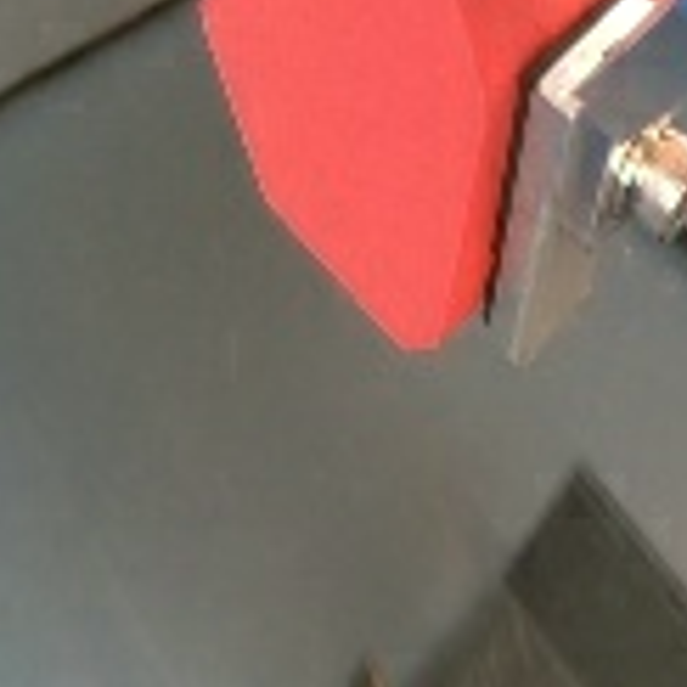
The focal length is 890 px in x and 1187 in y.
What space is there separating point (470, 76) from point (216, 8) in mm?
49

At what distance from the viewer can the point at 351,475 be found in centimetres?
31.6

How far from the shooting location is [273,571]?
0.977 ft

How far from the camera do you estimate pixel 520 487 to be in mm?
320

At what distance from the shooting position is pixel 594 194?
10.7cm

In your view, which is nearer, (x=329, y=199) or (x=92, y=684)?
(x=329, y=199)

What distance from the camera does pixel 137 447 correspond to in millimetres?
313

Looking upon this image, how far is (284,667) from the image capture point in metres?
0.284

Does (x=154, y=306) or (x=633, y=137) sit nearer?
(x=633, y=137)

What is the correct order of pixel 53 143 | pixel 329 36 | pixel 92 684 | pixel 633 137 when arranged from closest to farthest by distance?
pixel 633 137 < pixel 329 36 < pixel 92 684 < pixel 53 143

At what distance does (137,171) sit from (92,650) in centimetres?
15.4

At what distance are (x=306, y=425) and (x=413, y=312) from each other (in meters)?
0.197

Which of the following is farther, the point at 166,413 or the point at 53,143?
the point at 53,143

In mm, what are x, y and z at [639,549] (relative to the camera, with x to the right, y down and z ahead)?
(92, 48, 273)

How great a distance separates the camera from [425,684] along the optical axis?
27.9 centimetres

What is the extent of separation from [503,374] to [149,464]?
136mm

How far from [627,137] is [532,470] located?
0.231 metres

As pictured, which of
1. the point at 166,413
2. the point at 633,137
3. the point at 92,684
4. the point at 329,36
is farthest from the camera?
the point at 166,413

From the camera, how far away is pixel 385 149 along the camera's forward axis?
0.401 ft

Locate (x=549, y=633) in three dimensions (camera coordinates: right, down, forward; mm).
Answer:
(67, 71, 288)

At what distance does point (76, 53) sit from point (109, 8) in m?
0.022

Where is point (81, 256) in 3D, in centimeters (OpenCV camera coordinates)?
(-10.3, -2.6, 34.6)

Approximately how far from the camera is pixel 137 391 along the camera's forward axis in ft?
1.059
